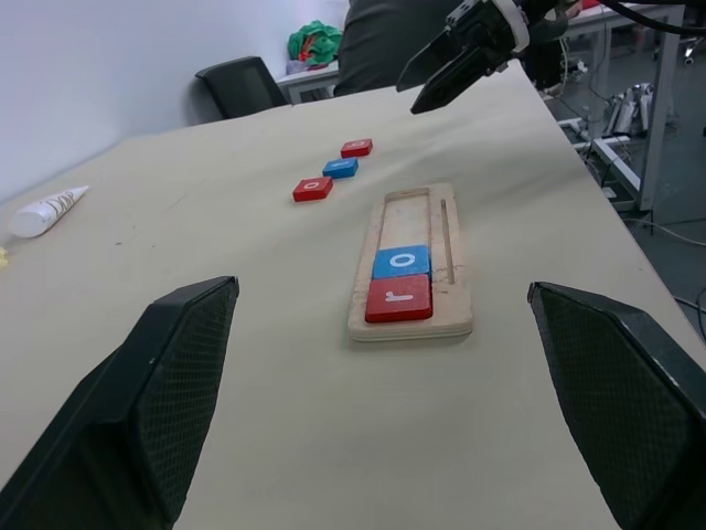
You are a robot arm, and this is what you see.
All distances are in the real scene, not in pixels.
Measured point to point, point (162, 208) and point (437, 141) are 299 mm apart.
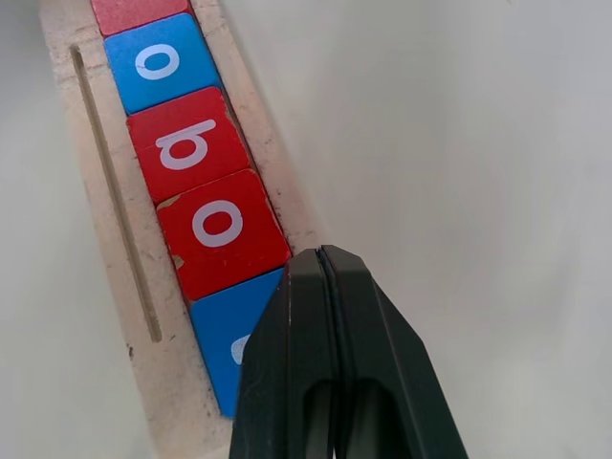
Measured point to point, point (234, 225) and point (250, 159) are 24 mm apart.
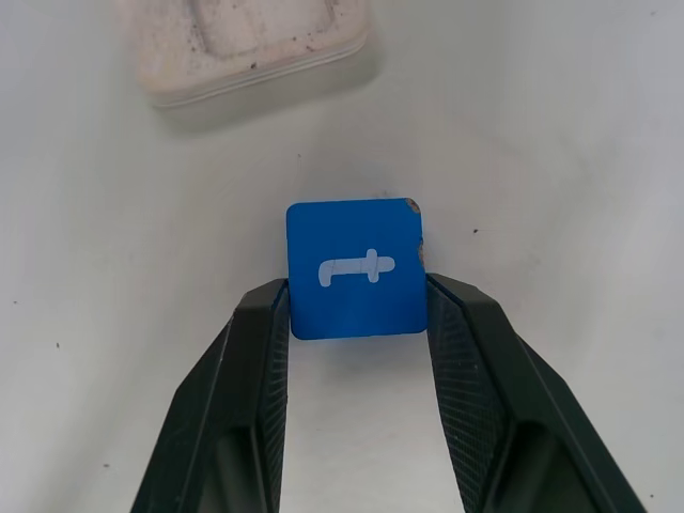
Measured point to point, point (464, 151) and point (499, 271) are 33 mm apart.
